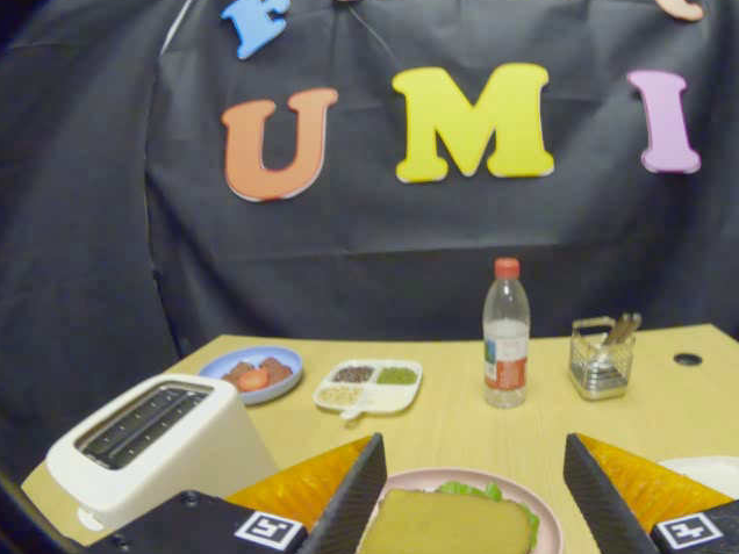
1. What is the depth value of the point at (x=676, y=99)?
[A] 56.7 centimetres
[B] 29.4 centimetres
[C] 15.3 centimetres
[A] 56.7 centimetres
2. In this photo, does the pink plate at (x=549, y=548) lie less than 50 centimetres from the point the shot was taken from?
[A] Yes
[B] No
[A] Yes
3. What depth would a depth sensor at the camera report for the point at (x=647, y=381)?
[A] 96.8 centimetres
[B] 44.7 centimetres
[B] 44.7 centimetres
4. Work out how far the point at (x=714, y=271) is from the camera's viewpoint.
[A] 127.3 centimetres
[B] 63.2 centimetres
[B] 63.2 centimetres
